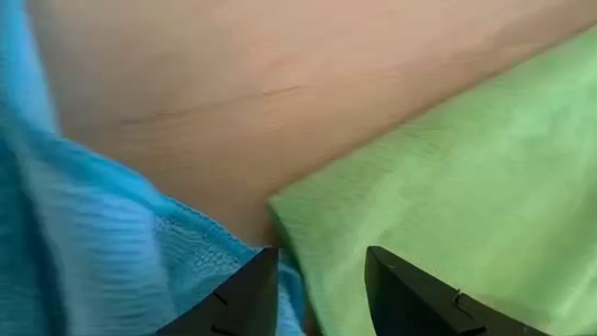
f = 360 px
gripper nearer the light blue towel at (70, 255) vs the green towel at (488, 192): the light blue towel
